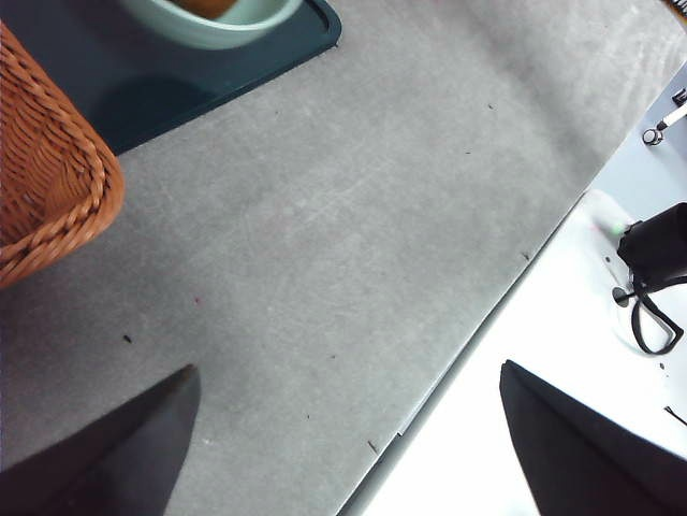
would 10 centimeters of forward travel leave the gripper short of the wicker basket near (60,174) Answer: yes
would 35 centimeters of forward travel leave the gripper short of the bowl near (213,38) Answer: no
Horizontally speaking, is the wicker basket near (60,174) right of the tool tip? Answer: no
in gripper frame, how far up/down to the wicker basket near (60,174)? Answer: up by 2.4 centimeters
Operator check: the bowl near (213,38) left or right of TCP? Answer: left
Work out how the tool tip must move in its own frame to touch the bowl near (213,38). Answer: left by 8.1 centimeters, up by 9.1 centimeters and forward by 20.5 centimeters
